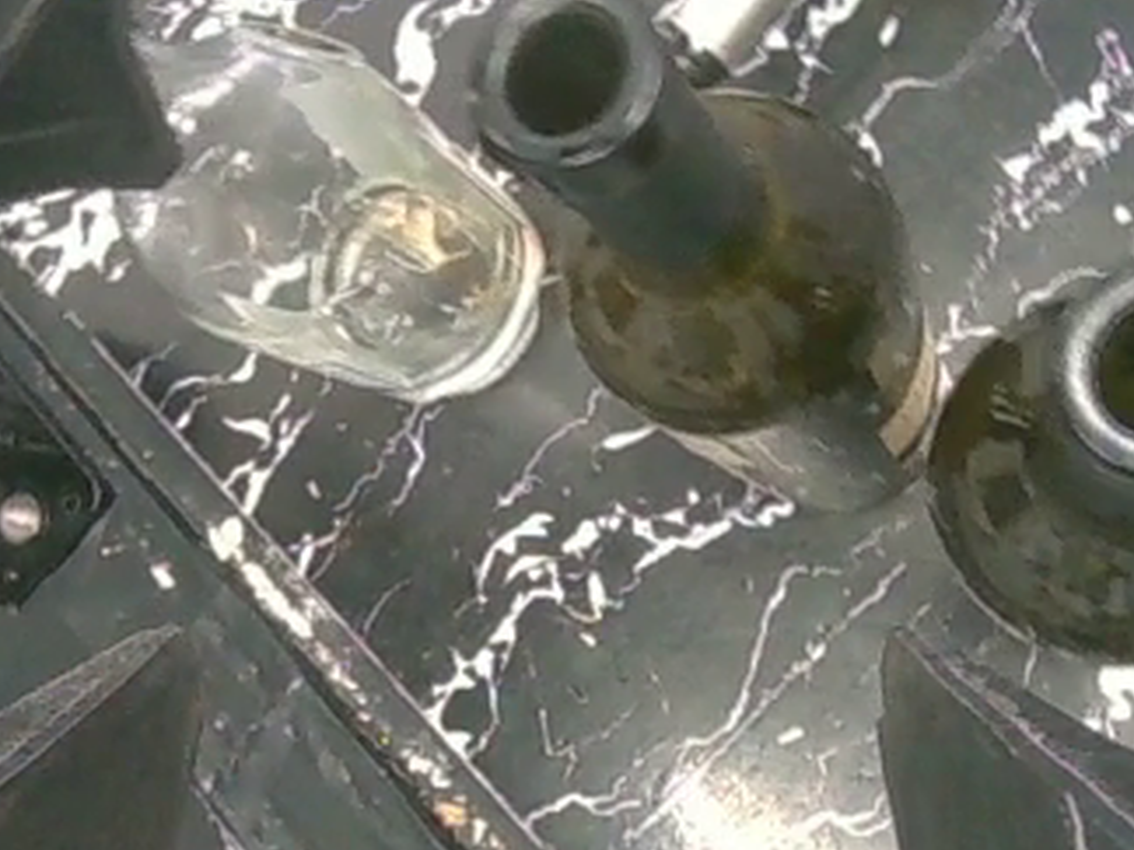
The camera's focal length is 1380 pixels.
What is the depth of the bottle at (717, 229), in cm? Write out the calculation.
Physical size ~ 6.8 cm
Endpoints: (612, 389), (797, 109)
Size in the image = sqrt((797 - 612)**2 + (389 - 109)**2) = 336 px
Depth = focal length * physical size / size in the image = 1380 * 6.8 / 336 = 27.9 cm
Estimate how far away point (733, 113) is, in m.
0.274
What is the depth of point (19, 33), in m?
0.237
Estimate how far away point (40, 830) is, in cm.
10.5
